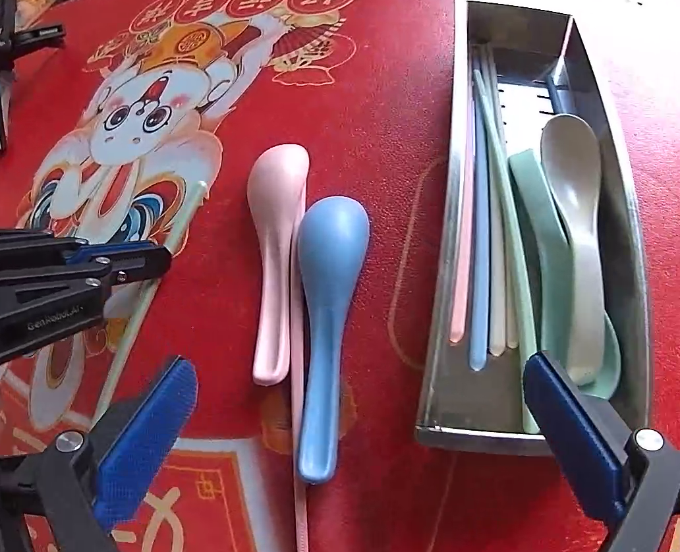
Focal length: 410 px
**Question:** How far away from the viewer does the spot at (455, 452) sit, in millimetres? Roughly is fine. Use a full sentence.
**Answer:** The distance between the camera and the spot at (455, 452) comes out to 167 millimetres.

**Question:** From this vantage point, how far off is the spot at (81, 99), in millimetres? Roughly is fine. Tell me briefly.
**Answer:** The scene depth at the spot at (81, 99) is 332 millimetres.

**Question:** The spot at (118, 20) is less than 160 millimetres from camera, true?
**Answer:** No

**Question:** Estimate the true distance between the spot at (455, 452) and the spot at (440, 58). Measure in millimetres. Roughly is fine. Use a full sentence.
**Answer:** The distance separating the spot at (455, 452) and the spot at (440, 58) is roughly 262 millimetres.

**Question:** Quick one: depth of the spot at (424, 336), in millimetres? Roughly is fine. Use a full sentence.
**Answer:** Relative to the camera, the spot at (424, 336) sits at a depth of 191 millimetres.

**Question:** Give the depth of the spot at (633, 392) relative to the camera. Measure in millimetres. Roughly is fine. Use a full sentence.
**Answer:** From the lens, the spot at (633, 392) is about 129 millimetres away.

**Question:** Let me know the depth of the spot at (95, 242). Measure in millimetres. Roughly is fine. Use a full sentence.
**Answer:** As far as I can tell, the spot at (95, 242) is 249 millimetres from the camera.

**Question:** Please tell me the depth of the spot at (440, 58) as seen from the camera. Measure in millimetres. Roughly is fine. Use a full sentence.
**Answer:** The camera sees the spot at (440, 58) at a depth of 264 millimetres.

